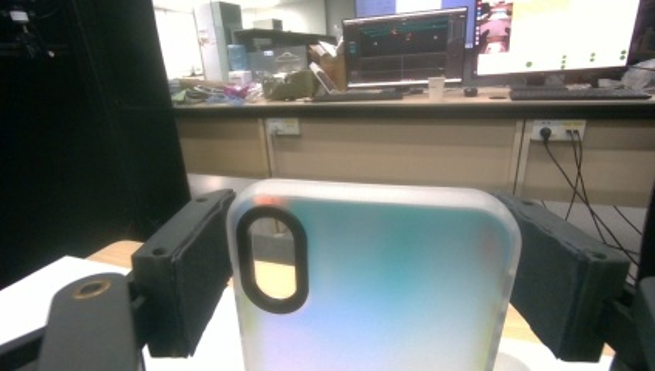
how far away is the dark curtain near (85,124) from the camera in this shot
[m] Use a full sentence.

In camera coordinates, the dark curtain near (85,124) has a depth of 1.312 meters.

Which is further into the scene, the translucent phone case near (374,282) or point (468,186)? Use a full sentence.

Checking the translucent phone case near (374,282) against point (468,186), the farther from the camera turns out to be point (468,186).

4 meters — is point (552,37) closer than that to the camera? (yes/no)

yes

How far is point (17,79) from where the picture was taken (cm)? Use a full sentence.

Seen from the camera, point (17,79) lies at a depth of 112.1 centimeters.

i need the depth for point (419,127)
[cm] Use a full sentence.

From where the picture was taken, point (419,127) is about 152.1 centimeters away.

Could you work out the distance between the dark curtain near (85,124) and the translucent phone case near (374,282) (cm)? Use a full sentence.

The dark curtain near (85,124) and the translucent phone case near (374,282) are 159.0 centimeters apart.

